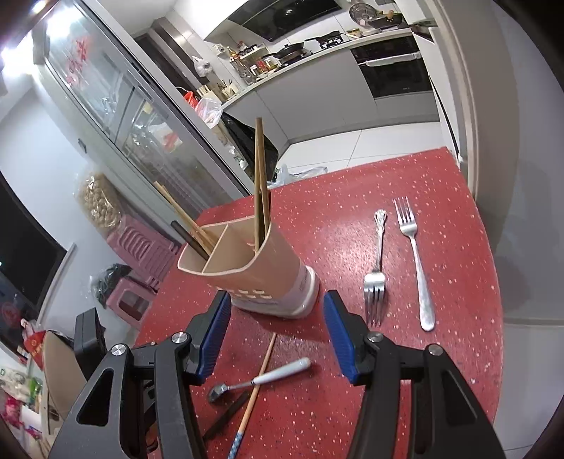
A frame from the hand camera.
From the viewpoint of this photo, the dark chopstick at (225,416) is 23.1 cm away.
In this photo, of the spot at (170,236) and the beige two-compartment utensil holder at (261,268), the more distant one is the spot at (170,236).
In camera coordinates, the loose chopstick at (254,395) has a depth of 23.6 cm.
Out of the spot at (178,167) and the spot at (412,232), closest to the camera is the spot at (412,232).
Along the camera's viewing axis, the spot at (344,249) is 31.8 cm out.
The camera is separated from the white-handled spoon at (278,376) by 23.4 cm.
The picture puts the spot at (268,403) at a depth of 22.2 cm.
